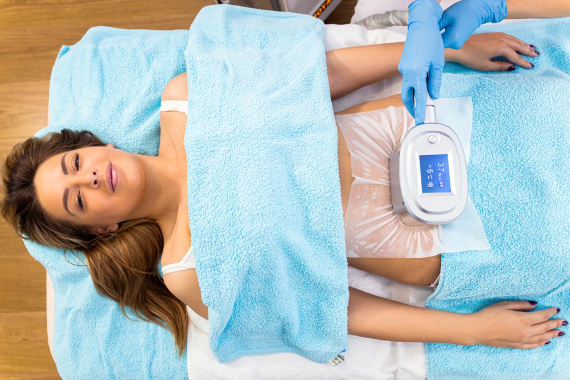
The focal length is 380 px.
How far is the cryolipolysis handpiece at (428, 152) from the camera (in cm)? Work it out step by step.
Edges: (428, 95), (436, 224)
Real span ≈ 25.1 cm
Span in pixels = √((436 - 428)² + (224 - 95)²) = 129 px
Distance from the camera = focal length × real span / span in pixels = 380 × 25.1 / 129 = 73.9 cm
